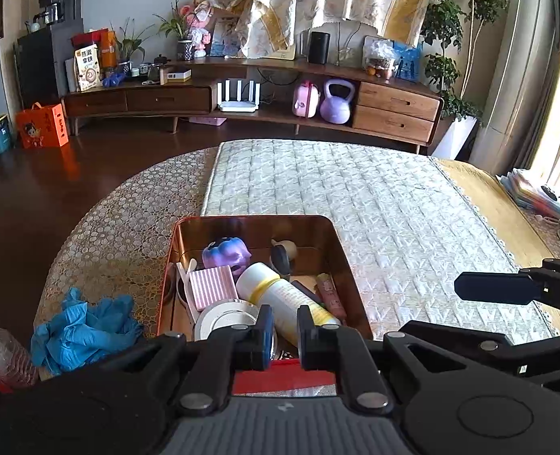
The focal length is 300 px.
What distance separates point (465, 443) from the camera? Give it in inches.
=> Its depth is about 1.5 inches.
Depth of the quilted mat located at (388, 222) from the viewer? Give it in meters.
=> About 0.470 meters from the camera.
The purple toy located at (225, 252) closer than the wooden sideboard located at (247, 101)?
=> Yep
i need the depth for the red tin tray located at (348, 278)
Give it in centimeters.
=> Somewhere near 30.3 centimeters.
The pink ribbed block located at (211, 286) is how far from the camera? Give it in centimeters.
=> 28.9 centimeters.
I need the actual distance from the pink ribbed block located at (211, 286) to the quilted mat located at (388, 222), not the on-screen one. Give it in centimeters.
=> About 31.2 centimeters.
